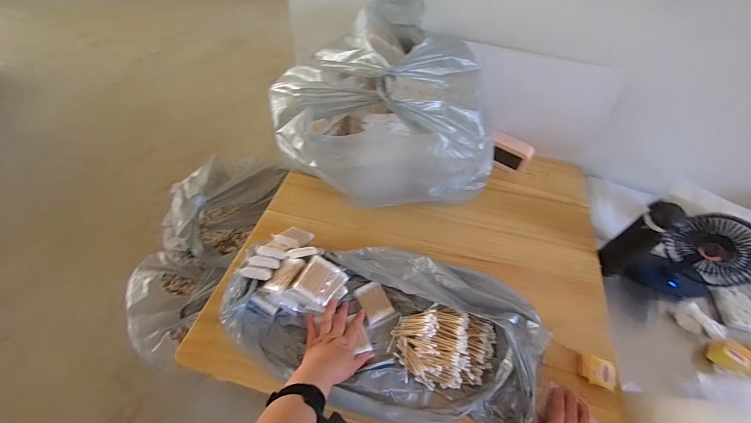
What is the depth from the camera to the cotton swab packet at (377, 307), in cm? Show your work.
Edge pixels: (364, 284), (382, 321)
Actual size across the view ~ 7.9 cm
Apparent size = sqrt((382 - 364)**2 + (321 - 284)**2) = 41 px
Focal length ~ 320 px
Distance = focal length * actual size / apparent size = 320 * 7.9 / 41 = 61.7 cm
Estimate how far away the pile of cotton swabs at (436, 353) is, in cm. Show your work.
Edge pixels: (390, 343), (496, 343)
Actual size across the view ~ 18.8 cm
Apparent size = 496 - 390 = 106 px
Distance = focal length * actual size / apparent size = 320 * 18.8 / 106 = 56.8 cm
